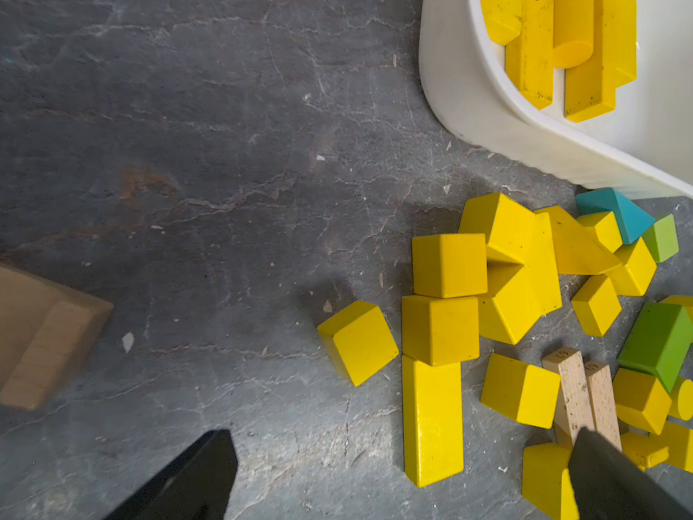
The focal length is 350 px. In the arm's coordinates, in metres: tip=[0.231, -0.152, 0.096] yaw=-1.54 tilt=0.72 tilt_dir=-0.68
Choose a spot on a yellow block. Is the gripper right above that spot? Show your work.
Yellow block: pixel (431, 385)
Going straight down, the gripper lands at: (309, 374)
Gap right in the picture ≈ 0.060 m
Gap up in the picture ≈ -0.010 m
Picture right, in the arm's axes = (cos(yaw), sin(yaw)) = (cos(-1.54), sin(-1.54)) = (0.031, -1.000)
Picture up, in the arm's axes = (-sin(yaw), cos(yaw)) = (1.000, 0.031)
Move = gap right × picture right + gap up × picture up = 0.060 × (0.031, -1.000) + (-0.010) × (1.000, 0.031) = (-0.008, -0.060) m
New position = tip + move = (0.231, -0.152) + (-0.008, -0.060) = (0.223, -0.212) m
Length of the move = √((-0.008)² + (-0.060)²) = 0.061 m
Lined up (within 0.02 m)? 0.061 ≥ 0.02, so no
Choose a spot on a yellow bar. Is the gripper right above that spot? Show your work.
Yellow bar: pixel (529, 50)
Going straight down, the gripper lands at: (309, 374)
Gap right in the picture ≈ 0.130 m
Gap up in the picture ≈ 0.175 m
Picture right, in the arm's axes = (cos(yaw), sin(yaw)) = (cos(-1.54), sin(-1.54)) = (0.031, -1.000)
Picture up, in the arm's axes = (-sin(yaw), cos(yaw)) = (1.000, 0.031)
Move = gap right × picture right + gap up × picture up = 0.130 × (0.031, -1.000) + 0.175 × (1.000, 0.031) = (0.179, -0.125) m
New position = tip + move = (0.231, -0.152) + (0.179, -0.125) = (0.410, -0.277) m
Length of the move = √(0.179² + (-0.125)²) = 0.218 m
Lined up (within 0.02 m)? 0.218 ≥ 0.02, so no
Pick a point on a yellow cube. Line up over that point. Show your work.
Yellow cube: pixel (519, 387)
Going straight down, the gripper lands at: (309, 374)
Gap right in the picture ≈ 0.111 m
Gap up in the picture ≈ -0.014 m
Picture right, in the arm's axes = (cos(yaw), sin(yaw)) = (cos(-1.54), sin(-1.54)) = (0.031, -1.000)
Picture up, in the arm's axes = (-sin(yaw), cos(yaw)) = (1.000, 0.031)
Move = gap right × picture right + gap up × picture up = 0.111 × (0.031, -1.000) + (-0.014) × (1.000, 0.031) = (-0.011, -0.111) m
New position = tip + move = (0.231, -0.152) + (-0.011, -0.111) = (0.220, -0.263) m
Length of the move = √((-0.011)² + (-0.111)²) = 0.112 m
Already lined up (within 0.02 m)? 0.112 ≥ 0.02, so no
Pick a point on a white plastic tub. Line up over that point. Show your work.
White plastic tub: pixel (660, 147)
Going straight down, the gripper lands at: (309, 374)
Gap right in the picture ≈ 0.280 m
Gap up in the picture ≈ 0.140 m
Picture right, in the arm's axes = (cos(yaw), sin(yaw)) = (cos(-1.54), sin(-1.54)) = (0.031, -1.000)
Picture up, in the arm's axes = (-sin(yaw), cos(yaw)) = (1.000, 0.031)
Move = gap right × picture right + gap up × picture up = 0.280 × (0.031, -1.000) + 0.140 × (1.000, 0.031) = (0.149, -0.276) m
New position = tip + move = (0.231, -0.152) + (0.149, -0.276) = (0.380, -0.428) m
Length of the move = √(0.149² + (-0.276)²) = 0.314 m
Already lined up (within 0.02 m)? 0.314 ≥ 0.02, so no
